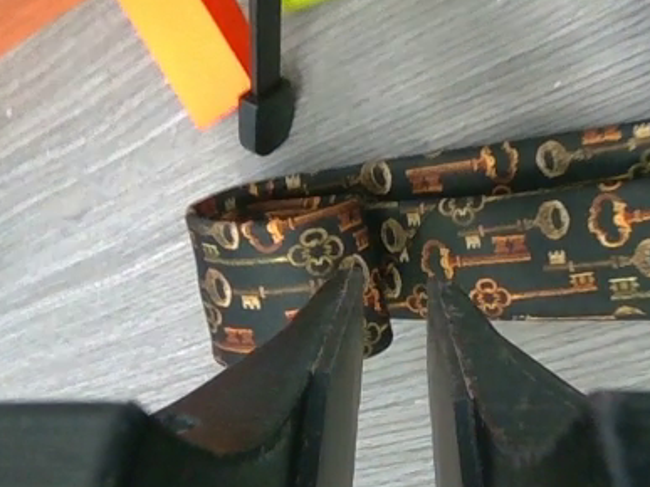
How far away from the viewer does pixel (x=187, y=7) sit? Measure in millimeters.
200
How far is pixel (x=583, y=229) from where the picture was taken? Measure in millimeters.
166
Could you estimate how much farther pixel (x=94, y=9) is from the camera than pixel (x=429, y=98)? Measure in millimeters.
50
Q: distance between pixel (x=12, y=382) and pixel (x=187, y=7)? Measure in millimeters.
183
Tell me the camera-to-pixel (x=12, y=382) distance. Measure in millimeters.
309
